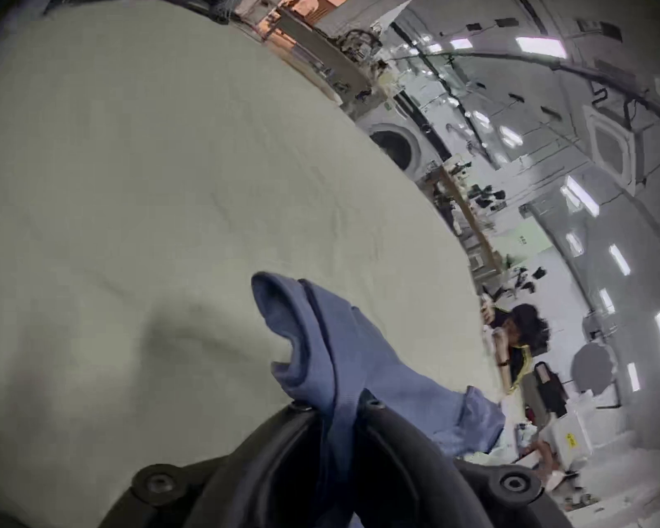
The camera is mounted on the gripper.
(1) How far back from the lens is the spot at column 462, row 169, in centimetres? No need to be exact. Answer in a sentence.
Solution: Looking through the camera, the spot at column 462, row 169 is about 587 cm away.
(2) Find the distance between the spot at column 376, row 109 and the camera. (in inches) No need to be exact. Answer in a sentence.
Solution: The estimated depth of the spot at column 376, row 109 from the camera is 49 in.
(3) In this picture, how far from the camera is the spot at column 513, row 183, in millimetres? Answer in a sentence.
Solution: In camera coordinates, the spot at column 513, row 183 has a depth of 5156 mm.
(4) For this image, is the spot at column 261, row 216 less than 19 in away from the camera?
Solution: Yes
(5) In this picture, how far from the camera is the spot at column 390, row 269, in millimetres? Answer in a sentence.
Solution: From the viewpoint of this photo, the spot at column 390, row 269 is 414 mm away.
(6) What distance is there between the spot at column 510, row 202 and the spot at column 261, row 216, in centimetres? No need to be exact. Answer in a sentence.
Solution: distance from the spot at column 510, row 202 to the spot at column 261, row 216 is roughly 775 cm
